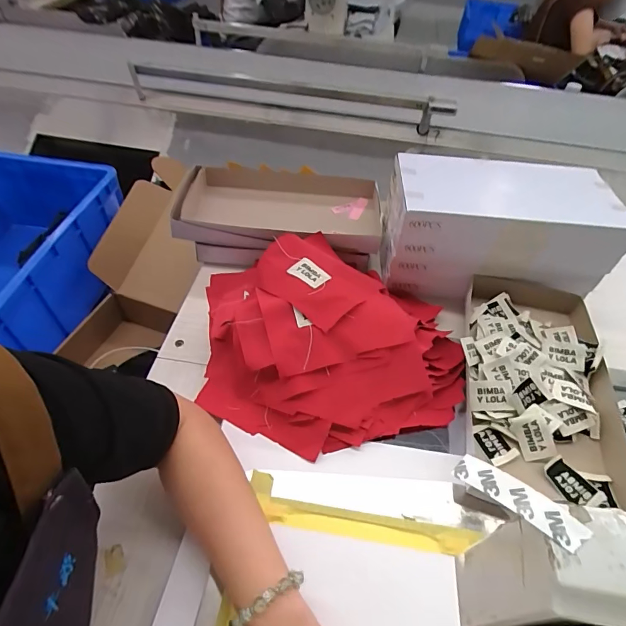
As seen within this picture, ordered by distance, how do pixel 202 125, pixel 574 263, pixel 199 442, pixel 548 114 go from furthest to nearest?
pixel 548 114 > pixel 202 125 > pixel 574 263 > pixel 199 442

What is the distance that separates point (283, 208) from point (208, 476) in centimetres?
48.4

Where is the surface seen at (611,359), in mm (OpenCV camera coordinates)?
(424, 67, 568)

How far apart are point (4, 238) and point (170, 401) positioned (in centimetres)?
90.1

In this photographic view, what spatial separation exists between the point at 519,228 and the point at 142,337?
74.3cm

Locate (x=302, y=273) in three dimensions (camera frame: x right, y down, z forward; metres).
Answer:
(-0.013, -0.051, 0.509)

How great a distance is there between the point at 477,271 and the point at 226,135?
30.23 inches

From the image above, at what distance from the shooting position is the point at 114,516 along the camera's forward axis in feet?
1.340

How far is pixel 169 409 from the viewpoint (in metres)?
0.375

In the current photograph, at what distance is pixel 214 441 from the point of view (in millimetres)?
394

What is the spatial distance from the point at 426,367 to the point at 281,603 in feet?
0.929

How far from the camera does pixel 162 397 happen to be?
1.246 ft

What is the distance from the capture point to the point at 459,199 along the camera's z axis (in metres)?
0.624

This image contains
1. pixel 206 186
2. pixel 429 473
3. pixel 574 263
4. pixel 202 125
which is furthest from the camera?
pixel 202 125

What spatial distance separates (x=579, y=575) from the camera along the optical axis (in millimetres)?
164

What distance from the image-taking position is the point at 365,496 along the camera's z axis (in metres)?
0.417

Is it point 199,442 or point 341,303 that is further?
point 341,303

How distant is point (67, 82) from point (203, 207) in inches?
30.51

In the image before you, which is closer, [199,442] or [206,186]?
[199,442]

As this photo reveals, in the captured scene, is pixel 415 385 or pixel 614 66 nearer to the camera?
pixel 415 385

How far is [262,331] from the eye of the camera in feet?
1.521

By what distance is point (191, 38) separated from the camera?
4.568 feet

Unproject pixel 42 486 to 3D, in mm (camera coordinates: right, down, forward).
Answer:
(-175, 112, 259)
